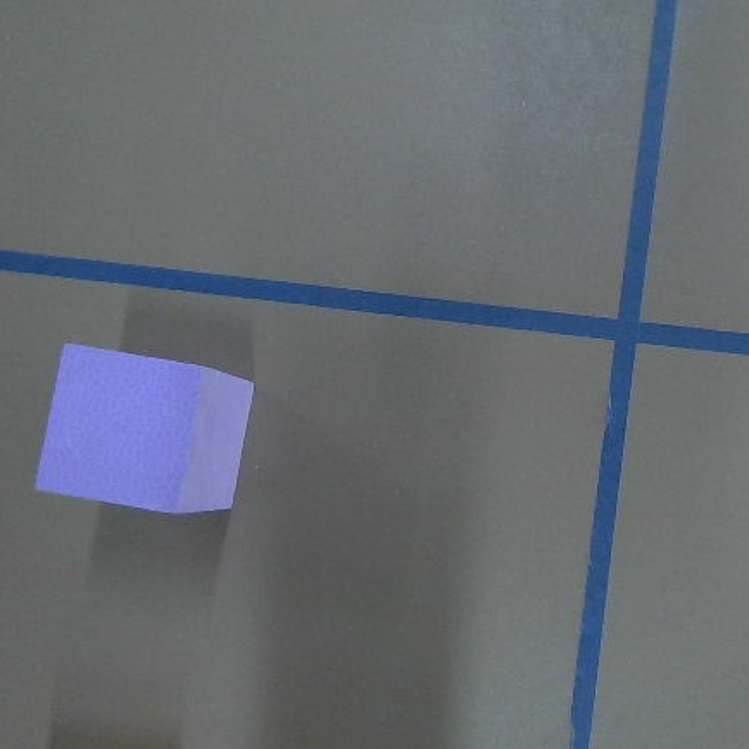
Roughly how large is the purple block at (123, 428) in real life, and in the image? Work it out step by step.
Physical span ~ 8.0 cm
Opposite edges: (50, 415), (240, 450)
Apparent span = sqrt((240 - 50)**2 + (450 - 415)**2) = 193 px
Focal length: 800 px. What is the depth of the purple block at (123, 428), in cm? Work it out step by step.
Depth = focal length * physical span / apparent span = 800 * 8.0 / 193 = 33.2 cm
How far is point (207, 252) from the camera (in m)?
0.386
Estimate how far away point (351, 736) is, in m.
0.368
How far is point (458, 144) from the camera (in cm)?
38.3
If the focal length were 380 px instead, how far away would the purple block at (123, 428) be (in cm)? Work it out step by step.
Depth = focal length * physical span / apparent span = 380 * 8.0 / 193 = 15.8 cm
